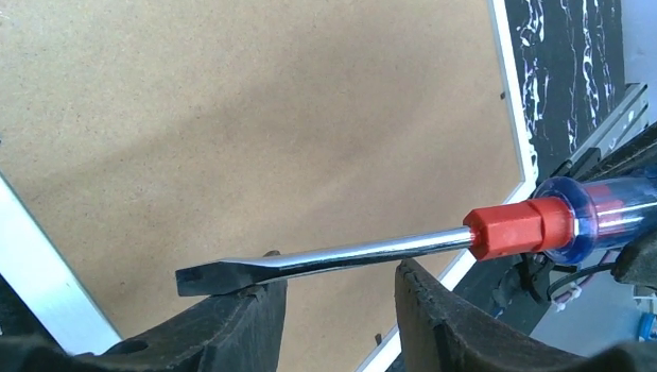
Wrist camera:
[INFO] the spot at (55, 284) to the spot at (639, 244) straight line (cm): 18.0
[INFO] lens-to-spot at (298, 230) distance (cm): 22.8
[INFO] the spot at (55, 284) camera depth (cm): 15.8
[INFO] depth diff the spot at (585, 40) - the spot at (33, 151) (cm): 32.7
[INFO] distance camera to the spot at (546, 201) (cm): 11.7
[INFO] the spot at (333, 223) distance from lens (cm): 24.3
[INFO] the spot at (639, 244) depth from viewpoint (cm): 11.4
